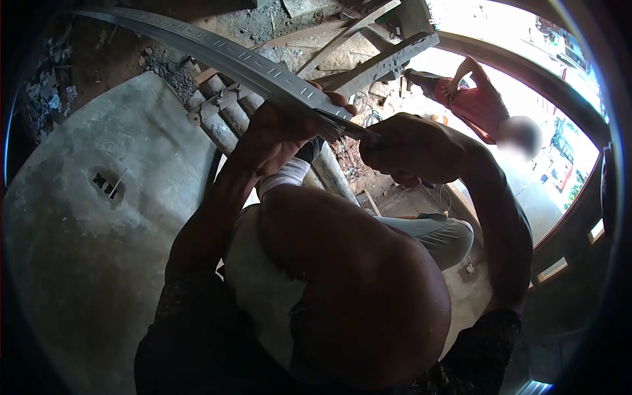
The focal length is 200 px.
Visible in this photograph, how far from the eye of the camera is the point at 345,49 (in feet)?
4.81

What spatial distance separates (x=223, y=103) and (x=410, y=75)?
66.25 inches

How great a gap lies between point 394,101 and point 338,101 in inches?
87.31

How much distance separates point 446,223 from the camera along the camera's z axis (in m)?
0.38

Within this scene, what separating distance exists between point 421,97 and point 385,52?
2090mm

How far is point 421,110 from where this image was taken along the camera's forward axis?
215.7 cm

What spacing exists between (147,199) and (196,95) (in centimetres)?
79.6

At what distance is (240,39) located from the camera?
4.015 ft

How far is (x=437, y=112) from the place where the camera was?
7.189ft

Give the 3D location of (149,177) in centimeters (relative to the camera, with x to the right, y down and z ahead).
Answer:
(-86.9, -8.7, 84.6)

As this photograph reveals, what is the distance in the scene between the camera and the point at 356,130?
0.21 m

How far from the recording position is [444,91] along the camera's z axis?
106.6cm

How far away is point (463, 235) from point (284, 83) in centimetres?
45.1

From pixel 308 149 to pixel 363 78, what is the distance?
0.26 meters

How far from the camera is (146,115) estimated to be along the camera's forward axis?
922mm

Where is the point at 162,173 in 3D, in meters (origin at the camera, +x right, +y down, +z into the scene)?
(-0.864, -0.120, 0.956)

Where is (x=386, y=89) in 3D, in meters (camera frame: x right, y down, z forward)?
(0.824, -1.110, 1.838)

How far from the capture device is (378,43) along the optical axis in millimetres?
550
